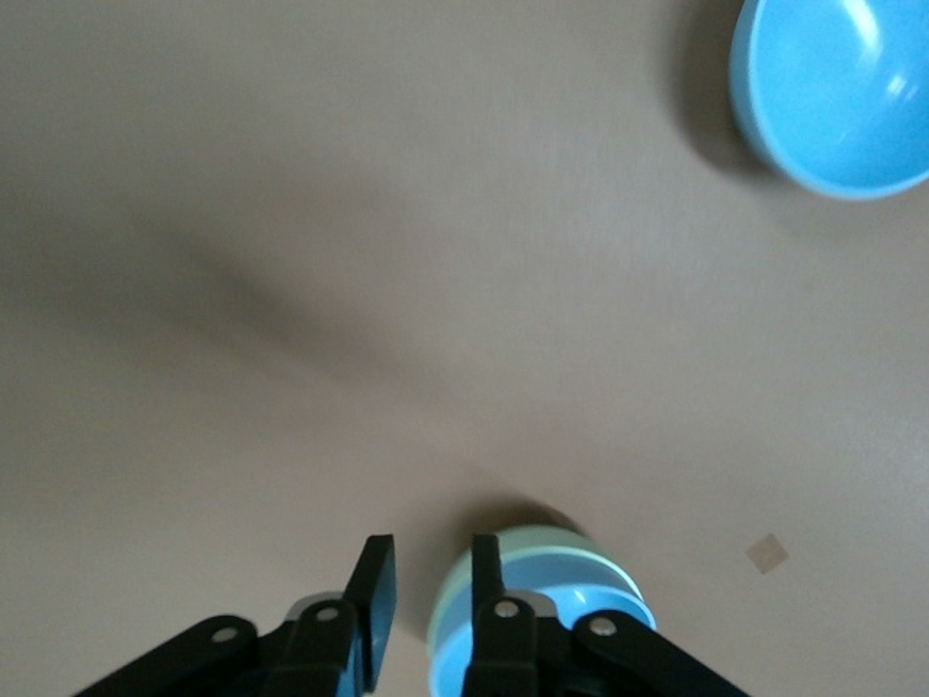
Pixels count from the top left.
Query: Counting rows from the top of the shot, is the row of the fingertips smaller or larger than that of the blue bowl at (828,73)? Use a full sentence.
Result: The row number is larger for the fingertips.
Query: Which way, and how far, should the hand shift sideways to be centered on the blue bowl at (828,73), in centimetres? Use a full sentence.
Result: Lining my fingers up with the blue bowl at (828,73) takes a sideways move of 19.9 cm to the right.
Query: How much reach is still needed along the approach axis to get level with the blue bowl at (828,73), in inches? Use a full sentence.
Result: The axial distance from the jaws to the blue bowl at (828,73) is 5.8 in.
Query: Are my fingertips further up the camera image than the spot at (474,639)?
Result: Yes.
